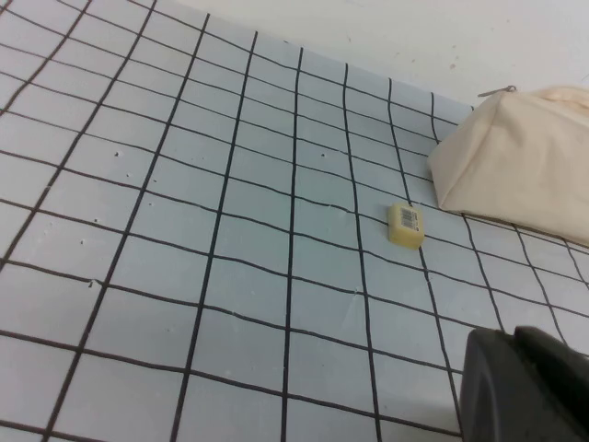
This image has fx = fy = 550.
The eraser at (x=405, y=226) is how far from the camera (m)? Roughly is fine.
The eraser at (x=405, y=226) sits about 0.39 m away.
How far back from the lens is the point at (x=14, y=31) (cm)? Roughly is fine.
Approximately 42 cm.
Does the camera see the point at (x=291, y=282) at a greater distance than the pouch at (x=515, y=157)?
no
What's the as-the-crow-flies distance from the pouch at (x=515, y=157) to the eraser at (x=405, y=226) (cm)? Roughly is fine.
Around 10 cm.
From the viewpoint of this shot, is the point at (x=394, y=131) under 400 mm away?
no
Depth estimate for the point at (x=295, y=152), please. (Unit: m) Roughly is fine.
Approximately 0.44 m.
